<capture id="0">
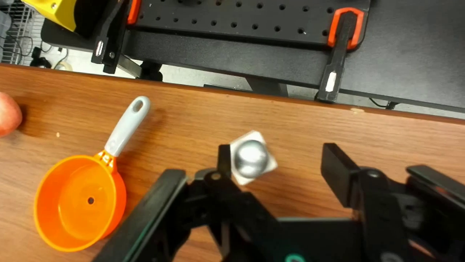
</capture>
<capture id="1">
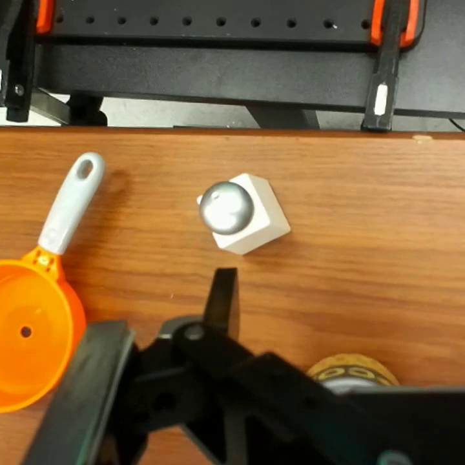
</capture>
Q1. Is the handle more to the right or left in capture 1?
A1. left

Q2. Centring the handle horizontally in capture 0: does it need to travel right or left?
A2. right

